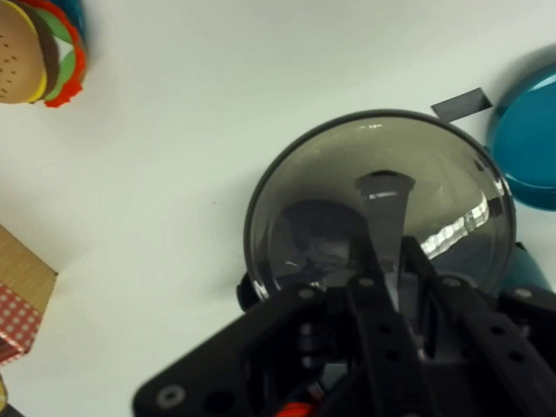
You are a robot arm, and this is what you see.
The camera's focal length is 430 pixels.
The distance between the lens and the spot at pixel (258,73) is three hundred twenty-six millimetres.
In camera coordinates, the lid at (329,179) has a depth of one hundred seventy-six millimetres.
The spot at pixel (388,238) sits one hundred sixty-four millimetres from the camera.
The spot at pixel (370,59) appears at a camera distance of three hundred six millimetres.
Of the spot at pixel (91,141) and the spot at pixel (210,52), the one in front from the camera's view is the spot at pixel (210,52).
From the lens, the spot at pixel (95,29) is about three hundred twenty-nine millimetres away.
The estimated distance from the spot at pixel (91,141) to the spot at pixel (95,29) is ninety-six millimetres.
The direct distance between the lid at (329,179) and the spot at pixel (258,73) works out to one hundred seventy-eight millimetres.
